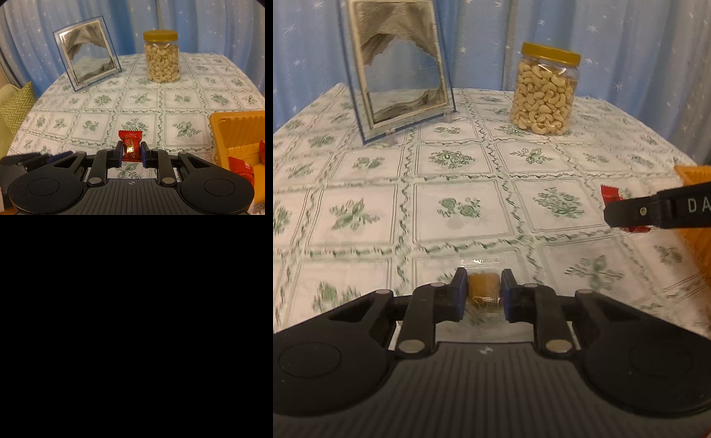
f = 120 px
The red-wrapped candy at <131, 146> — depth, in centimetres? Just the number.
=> 13.4
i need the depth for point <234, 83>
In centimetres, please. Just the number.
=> 28.4
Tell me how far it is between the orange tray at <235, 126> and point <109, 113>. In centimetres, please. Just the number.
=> 25.4
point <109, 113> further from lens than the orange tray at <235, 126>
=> yes
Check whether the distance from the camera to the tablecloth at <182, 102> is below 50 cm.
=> yes
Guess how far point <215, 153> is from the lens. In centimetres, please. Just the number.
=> 16.7
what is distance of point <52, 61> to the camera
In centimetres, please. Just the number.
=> 69.0
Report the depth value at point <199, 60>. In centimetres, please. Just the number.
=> 42.3
